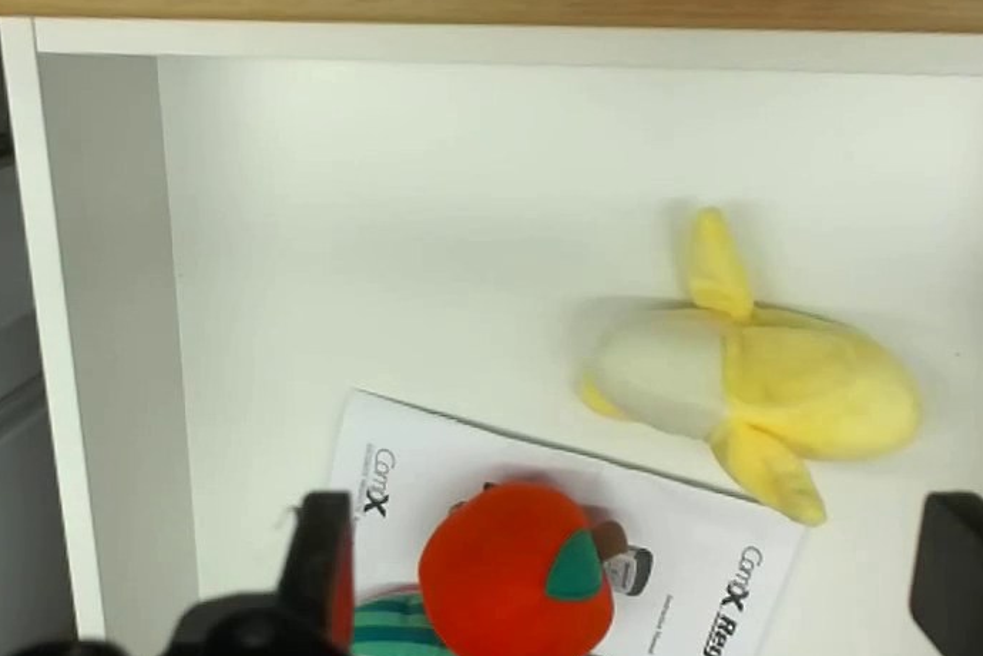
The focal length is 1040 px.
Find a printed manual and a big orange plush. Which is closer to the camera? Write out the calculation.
Printed manual: pixel (707, 635), depth ≈ 49.8 cm
Big orange plush: pixel (515, 576), depth ≈ 41.6 cm
Depths: 41.6 < 49.8
Closer: big orange plush
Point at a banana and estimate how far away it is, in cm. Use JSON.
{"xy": [824, 384], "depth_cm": 38.4}
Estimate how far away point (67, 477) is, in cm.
43.8
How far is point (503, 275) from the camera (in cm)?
46.0
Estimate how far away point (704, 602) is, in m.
0.492
